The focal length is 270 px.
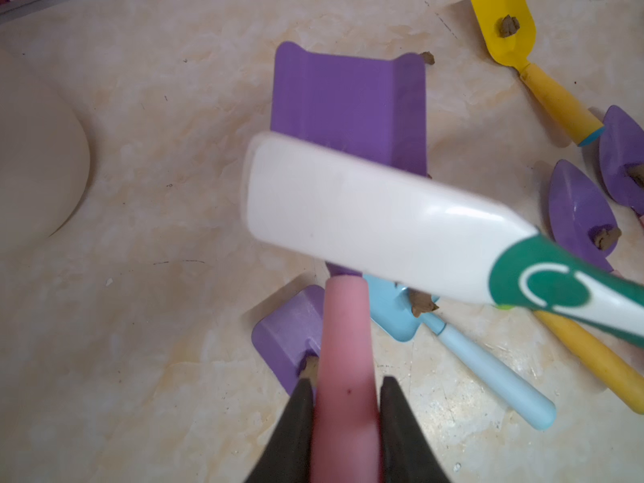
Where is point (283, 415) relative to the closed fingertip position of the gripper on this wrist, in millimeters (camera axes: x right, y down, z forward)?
(-19, -4, -18)

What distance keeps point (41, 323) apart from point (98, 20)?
0.314m

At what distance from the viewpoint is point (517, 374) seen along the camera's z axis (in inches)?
9.37

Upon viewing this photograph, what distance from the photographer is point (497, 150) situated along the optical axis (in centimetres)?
28.1

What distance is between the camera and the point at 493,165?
278 millimetres

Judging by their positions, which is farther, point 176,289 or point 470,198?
point 176,289

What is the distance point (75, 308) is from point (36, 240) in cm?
6.7

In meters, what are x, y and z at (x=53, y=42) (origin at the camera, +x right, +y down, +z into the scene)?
(-0.299, -0.209, 0.329)

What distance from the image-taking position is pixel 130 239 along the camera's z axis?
0.916 ft

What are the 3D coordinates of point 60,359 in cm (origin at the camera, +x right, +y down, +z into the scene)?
(-22.9, 9.7, 26.1)

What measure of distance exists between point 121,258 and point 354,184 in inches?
11.15

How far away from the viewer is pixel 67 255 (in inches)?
10.98

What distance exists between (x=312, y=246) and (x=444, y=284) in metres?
0.044

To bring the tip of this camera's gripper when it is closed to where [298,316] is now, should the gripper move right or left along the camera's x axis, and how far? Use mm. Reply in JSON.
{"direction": "left", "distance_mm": 28}

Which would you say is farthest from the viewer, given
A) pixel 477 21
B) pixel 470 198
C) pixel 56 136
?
pixel 477 21

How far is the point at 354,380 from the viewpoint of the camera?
0.086m

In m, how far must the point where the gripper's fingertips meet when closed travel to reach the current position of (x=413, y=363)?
0.177

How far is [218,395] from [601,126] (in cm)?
43.6

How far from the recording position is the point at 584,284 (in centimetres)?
7.0

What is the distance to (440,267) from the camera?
81 mm

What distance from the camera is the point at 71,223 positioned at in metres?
0.285

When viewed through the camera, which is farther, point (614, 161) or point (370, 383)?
point (614, 161)

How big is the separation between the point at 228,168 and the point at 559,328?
348 millimetres

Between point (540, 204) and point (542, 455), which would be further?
point (540, 204)

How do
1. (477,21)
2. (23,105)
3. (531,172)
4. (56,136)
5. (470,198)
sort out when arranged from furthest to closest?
(477,21), (531,172), (56,136), (23,105), (470,198)

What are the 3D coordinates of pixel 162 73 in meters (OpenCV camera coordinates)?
(-0.175, -0.175, 0.315)

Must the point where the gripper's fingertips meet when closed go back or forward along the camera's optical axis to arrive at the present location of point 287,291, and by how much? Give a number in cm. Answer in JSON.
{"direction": "forward", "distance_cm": 16.8}
